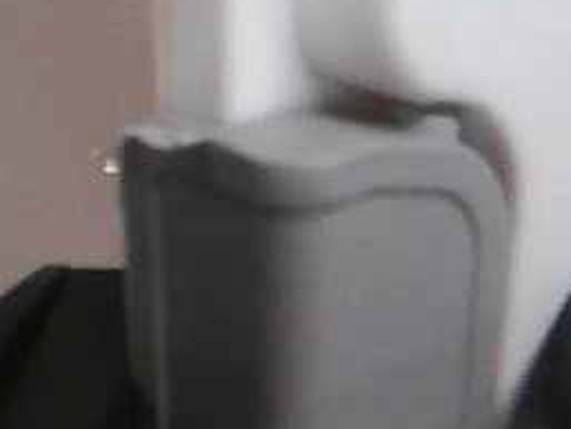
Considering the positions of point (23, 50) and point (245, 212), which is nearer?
point (245, 212)

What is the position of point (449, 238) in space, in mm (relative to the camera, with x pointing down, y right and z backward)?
(2, 13, -90)

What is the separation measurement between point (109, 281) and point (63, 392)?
0.054 ft

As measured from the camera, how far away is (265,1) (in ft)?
0.283

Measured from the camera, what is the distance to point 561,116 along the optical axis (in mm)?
103

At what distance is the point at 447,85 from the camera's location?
0.296 ft

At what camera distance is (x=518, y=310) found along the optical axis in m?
0.107

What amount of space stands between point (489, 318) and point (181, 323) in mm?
28

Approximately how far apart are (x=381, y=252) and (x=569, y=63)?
3.0 centimetres

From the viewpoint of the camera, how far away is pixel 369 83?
0.089 m

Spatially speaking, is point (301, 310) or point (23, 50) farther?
point (23, 50)

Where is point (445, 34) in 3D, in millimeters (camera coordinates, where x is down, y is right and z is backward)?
(-15, 13, -88)

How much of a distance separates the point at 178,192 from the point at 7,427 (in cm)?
2.3

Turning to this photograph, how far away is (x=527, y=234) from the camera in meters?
0.105

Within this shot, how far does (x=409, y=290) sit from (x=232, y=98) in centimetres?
2.1

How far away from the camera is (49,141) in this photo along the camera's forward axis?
0.427 ft

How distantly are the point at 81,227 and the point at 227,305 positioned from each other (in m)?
0.053

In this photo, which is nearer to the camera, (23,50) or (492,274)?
(492,274)

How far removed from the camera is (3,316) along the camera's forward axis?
10.2cm

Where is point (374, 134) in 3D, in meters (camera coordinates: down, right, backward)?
(-0.006, 0.007, -0.086)

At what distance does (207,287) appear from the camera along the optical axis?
87 millimetres
